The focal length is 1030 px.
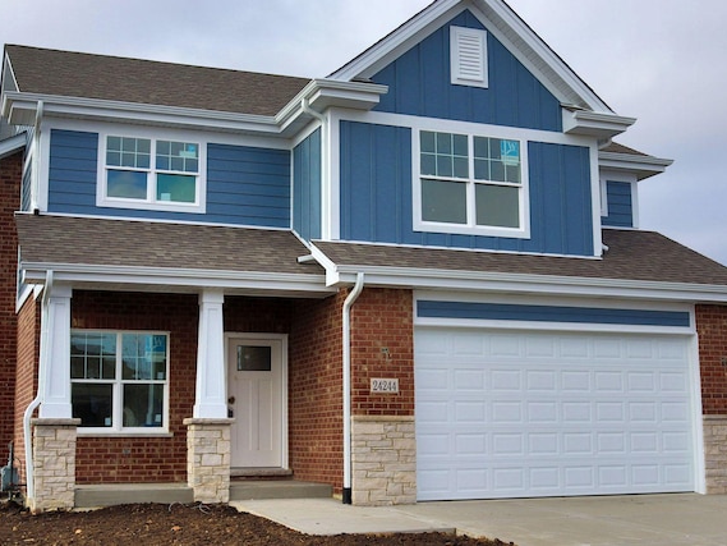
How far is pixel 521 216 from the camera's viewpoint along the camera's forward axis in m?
15.9

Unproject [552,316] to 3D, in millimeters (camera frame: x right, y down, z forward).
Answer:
(2788, 641, 15124)

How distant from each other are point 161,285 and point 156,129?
3543mm

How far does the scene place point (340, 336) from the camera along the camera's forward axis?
45.9 ft

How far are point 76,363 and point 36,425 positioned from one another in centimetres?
215

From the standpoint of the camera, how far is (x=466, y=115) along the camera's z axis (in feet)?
52.0

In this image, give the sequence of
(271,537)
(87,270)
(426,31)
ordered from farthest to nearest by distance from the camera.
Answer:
(426,31) → (87,270) → (271,537)

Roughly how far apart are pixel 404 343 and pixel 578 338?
2935 millimetres

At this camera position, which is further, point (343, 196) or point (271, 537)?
point (343, 196)

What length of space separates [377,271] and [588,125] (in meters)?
4.75

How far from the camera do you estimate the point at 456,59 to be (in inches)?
629

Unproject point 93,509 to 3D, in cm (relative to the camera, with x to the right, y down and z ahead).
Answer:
(-338, 297, 1295)

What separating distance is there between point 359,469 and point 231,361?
3377mm

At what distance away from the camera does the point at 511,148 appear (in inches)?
632

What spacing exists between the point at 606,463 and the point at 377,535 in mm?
5608

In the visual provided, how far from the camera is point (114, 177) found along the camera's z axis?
15.8 metres

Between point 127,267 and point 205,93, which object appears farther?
point 205,93

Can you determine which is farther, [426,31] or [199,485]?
[426,31]

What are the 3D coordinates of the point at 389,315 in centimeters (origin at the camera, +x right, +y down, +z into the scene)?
(35, 58, 1406)

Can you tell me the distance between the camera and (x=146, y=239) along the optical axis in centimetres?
1478

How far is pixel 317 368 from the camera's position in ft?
48.6

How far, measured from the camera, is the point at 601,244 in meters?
16.5

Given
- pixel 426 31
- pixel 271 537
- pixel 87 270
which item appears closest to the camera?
pixel 271 537
